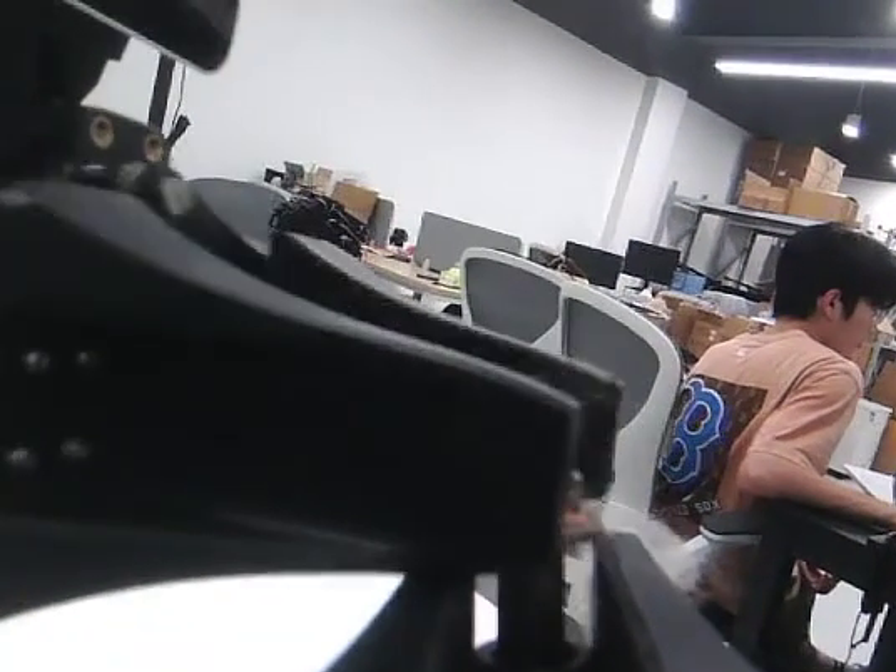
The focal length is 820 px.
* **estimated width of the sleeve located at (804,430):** 12.2 centimetres.
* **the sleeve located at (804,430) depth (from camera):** 152.6 centimetres.
